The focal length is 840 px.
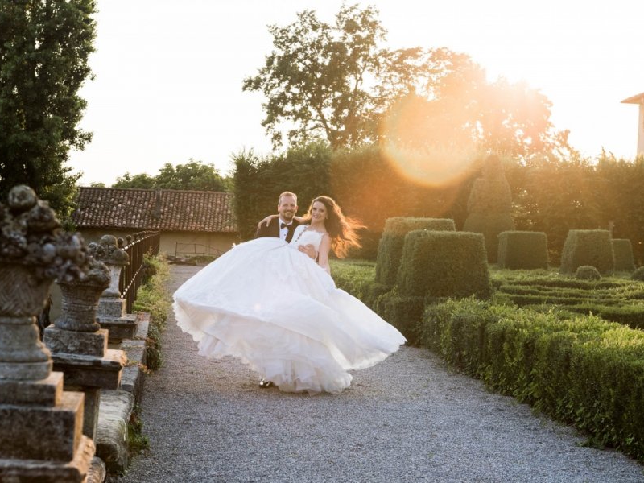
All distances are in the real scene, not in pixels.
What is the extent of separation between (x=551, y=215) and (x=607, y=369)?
70.5 ft

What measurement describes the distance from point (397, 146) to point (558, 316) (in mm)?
20451

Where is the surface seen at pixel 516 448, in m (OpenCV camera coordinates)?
(1.37, 1.46, 5.93)

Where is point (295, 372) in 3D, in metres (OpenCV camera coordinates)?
(-0.23, 1.14, 7.34)

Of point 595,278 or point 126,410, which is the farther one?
point 595,278

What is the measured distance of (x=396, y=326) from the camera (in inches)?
470

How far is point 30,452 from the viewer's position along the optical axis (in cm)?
247

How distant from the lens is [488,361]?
878 cm

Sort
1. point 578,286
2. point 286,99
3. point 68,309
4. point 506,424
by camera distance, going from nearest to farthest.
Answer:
point 68,309 → point 506,424 → point 578,286 → point 286,99

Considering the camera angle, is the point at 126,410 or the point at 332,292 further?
the point at 332,292

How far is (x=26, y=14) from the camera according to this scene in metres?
29.1

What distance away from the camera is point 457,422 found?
6780mm

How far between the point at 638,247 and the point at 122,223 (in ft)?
92.9

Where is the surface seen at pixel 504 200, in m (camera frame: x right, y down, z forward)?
(5.26, -1.20, 24.27)

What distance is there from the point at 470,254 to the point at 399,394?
4.77m

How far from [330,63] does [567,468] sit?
34.5 meters

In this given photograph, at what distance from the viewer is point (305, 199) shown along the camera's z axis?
94.5 ft

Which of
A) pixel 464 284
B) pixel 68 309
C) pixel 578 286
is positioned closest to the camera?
pixel 68 309

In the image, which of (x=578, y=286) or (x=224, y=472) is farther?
(x=578, y=286)

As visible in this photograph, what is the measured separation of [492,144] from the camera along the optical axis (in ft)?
136

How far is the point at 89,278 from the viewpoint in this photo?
144 inches

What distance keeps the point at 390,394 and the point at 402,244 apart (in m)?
6.09

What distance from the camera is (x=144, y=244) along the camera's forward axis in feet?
63.8
